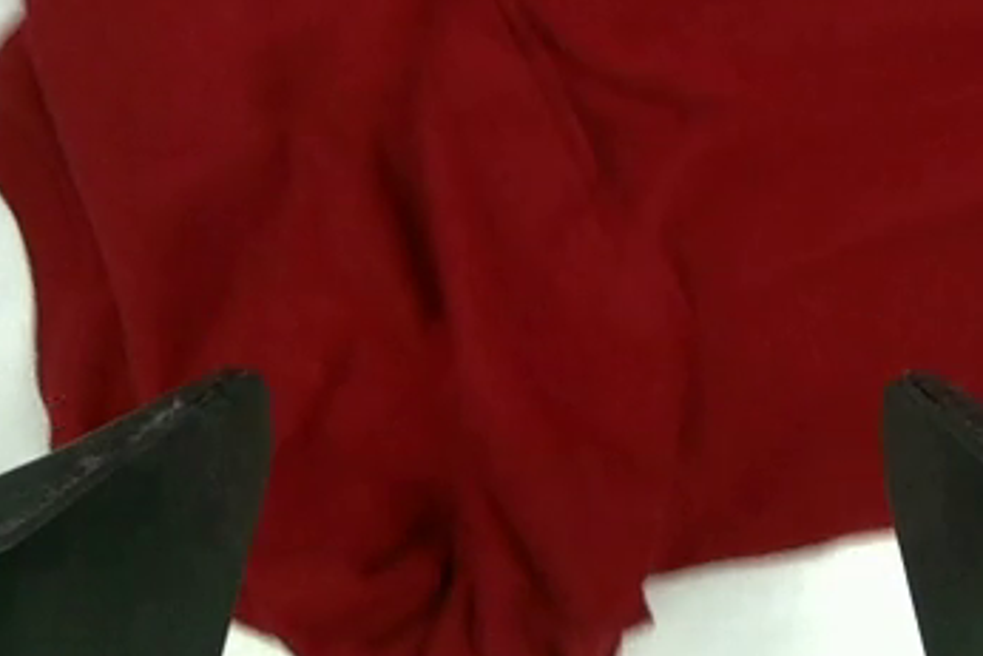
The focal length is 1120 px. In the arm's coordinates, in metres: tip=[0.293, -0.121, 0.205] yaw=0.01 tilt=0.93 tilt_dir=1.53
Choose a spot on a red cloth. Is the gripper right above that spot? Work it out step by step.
Red cloth: at (620, 21)
Spot straight below the gripper: (559, 346)
Gap right in the picture ≈ 0.019 m
Gap up in the picture ≈ 0.098 m
Picture right, in the arm's axes = (cos(yaw), sin(yaw)) = (cos(0.01), sin(0.01)) = (1.000, 0.010)
Picture up, in the arm's axes = (-sin(yaw), cos(yaw)) = (-0.010, 1.000)
Move = gap right × picture right + gap up × picture up = 0.019 × (1.000, 0.010) + 0.098 × (-0.010, 1.000) = (0.018, 0.098) m
Goal = tip + move = (0.293, -0.121) + (0.018, 0.098) = (0.311, -0.023) m
Distance to move = √(0.018² + 0.098²) = 0.100 m
Lined up (within 0.02 m)? 0.100 ≥ 0.02, so no
